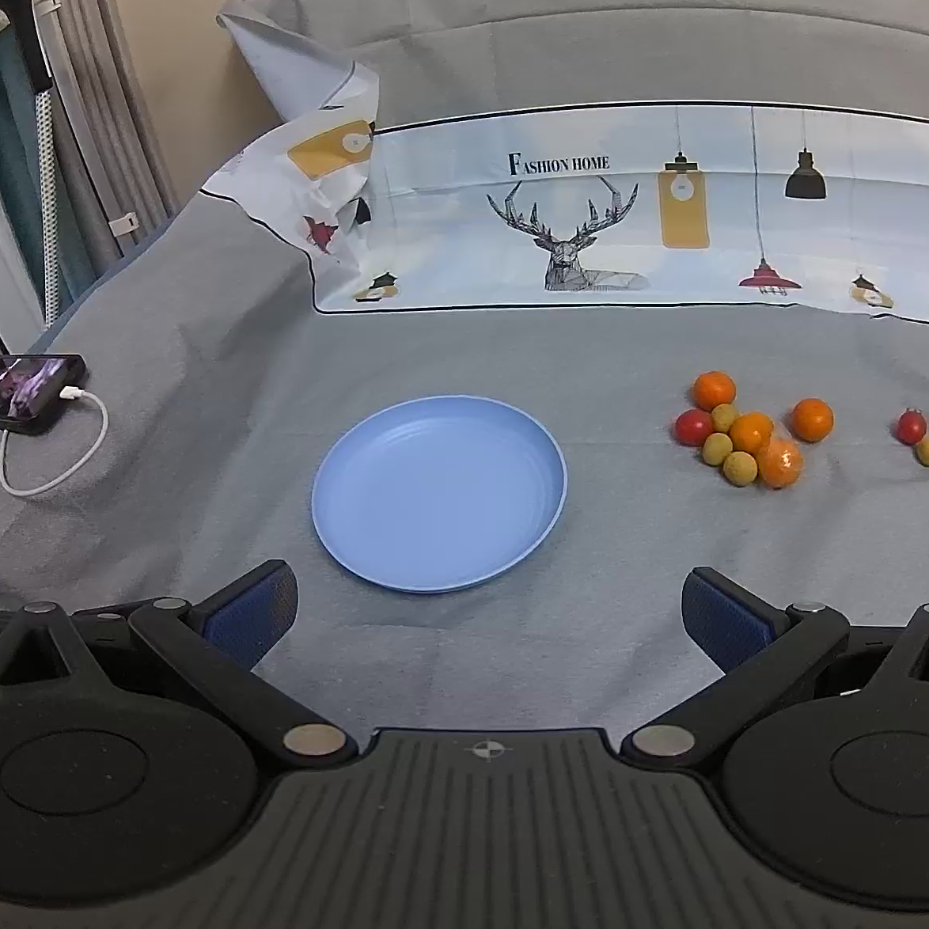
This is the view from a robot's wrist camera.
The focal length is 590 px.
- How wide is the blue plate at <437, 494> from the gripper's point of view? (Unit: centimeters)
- 19.9 centimeters
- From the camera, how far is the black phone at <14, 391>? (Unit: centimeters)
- 35.3 centimeters
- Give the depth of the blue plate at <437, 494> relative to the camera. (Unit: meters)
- 0.469 meters
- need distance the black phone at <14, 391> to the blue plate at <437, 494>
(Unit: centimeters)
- 36.0 centimeters
